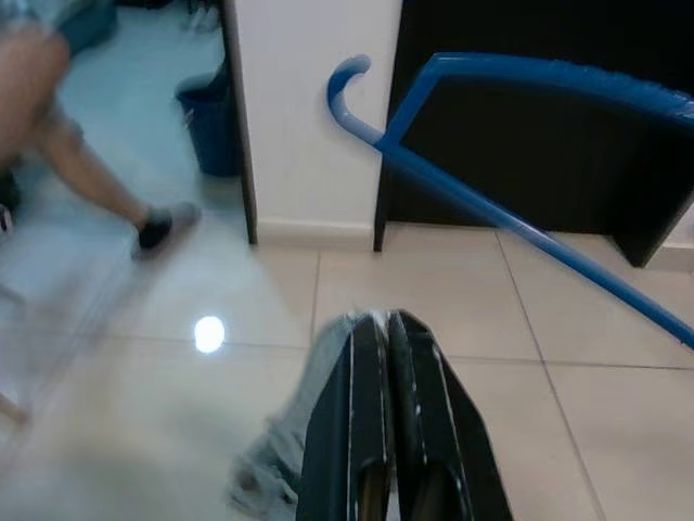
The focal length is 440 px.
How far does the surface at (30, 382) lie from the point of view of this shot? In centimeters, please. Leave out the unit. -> 91.6
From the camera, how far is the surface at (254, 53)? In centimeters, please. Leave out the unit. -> 88.9
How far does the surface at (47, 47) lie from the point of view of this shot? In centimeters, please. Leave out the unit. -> 72.8
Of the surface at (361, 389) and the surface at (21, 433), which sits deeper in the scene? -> surface at (21, 433)
